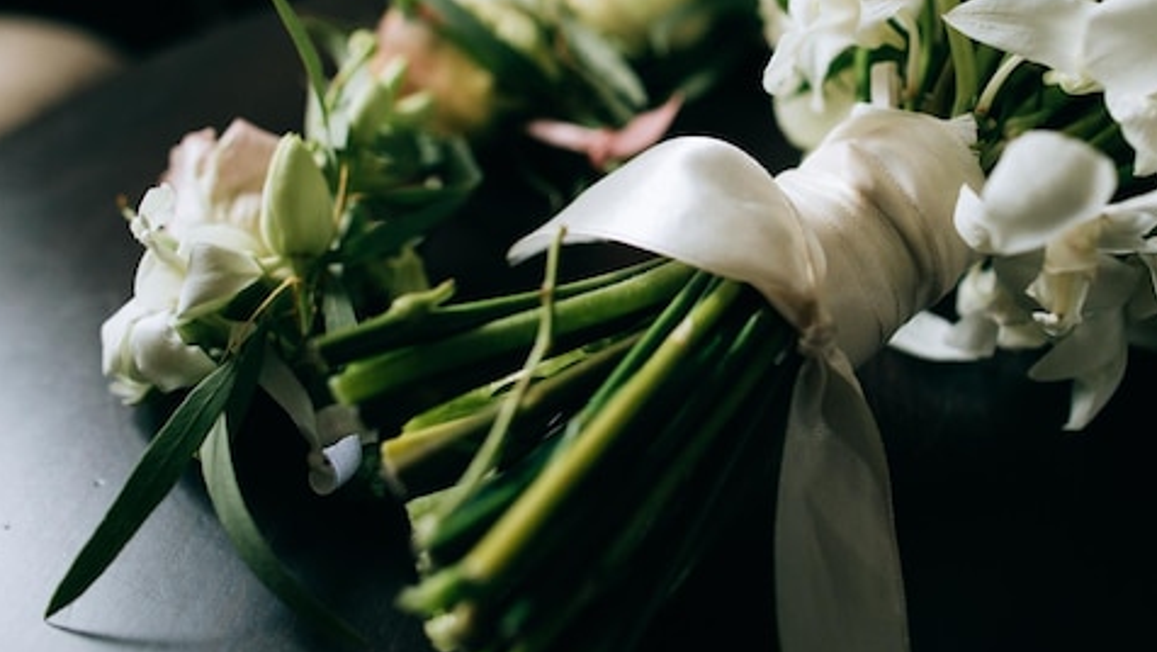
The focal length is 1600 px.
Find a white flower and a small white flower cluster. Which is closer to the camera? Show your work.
White flower: pixel (1073, 261), depth ≈ 37.2 cm
Small white flower cluster: pixel (283, 246), depth ≈ 41.8 cm
Compare the depths: 37.2 < 41.8
Closer: white flower
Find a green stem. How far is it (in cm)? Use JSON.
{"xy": [652, 516], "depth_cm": 36.0}
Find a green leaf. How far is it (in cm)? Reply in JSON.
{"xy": [149, 482], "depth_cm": 38.1}
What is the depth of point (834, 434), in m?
0.391
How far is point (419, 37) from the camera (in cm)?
58.4
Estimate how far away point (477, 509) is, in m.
0.341
